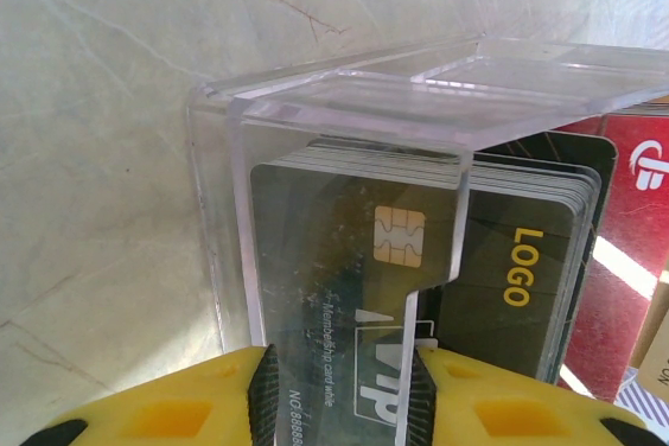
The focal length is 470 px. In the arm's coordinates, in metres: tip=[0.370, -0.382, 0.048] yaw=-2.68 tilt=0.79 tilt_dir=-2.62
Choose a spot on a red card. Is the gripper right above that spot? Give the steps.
Red card: at (641, 217)
Going straight down, the gripper lands at: (341, 371)
Offset right in the picture ≈ 0.053 m
Offset up in the picture ≈ 0.027 m
Picture right, in the arm's axes = (cos(yaw), sin(yaw)) = (cos(-2.68), sin(-2.68)) = (-0.895, -0.445)
Picture up, in the arm's axes = (-sin(yaw), cos(yaw)) = (0.445, -0.895)
Move = offset right · picture right + offset up · picture up = 0.053 · (-0.895, -0.445) + 0.027 · (0.445, -0.895) = (-0.035, -0.048) m
New position = tip + move = (0.370, -0.382) + (-0.035, -0.048) = (0.335, -0.430) m
Length of the move = √((-0.035)² + (-0.048)²) = 0.059 m
Lined up (within 0.02 m)? 0.059 ≥ 0.02, so no
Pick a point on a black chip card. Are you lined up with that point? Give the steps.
Black chip card: at (320, 253)
Going straight down, the gripper lands at: (341, 371)
Offset right in the picture ≈ -0.001 m
Offset up in the picture ≈ 0.026 m
Picture right, in the arm's axes = (cos(yaw), sin(yaw)) = (cos(-2.68), sin(-2.68)) = (-0.895, -0.445)
Picture up, in the arm's axes = (-sin(yaw), cos(yaw)) = (0.445, -0.895)
Move = offset right · picture right + offset up · picture up = -0.001 · (-0.895, -0.445) + 0.026 · (0.445, -0.895) = (0.012, -0.023) m
New position = tip + move = (0.370, -0.382) + (0.012, -0.023) = (0.382, -0.405) m
Length of the move = √(0.012² + (-0.023)²) = 0.026 m
Lined up (within 0.02 m)? 0.026 ≥ 0.02, so no
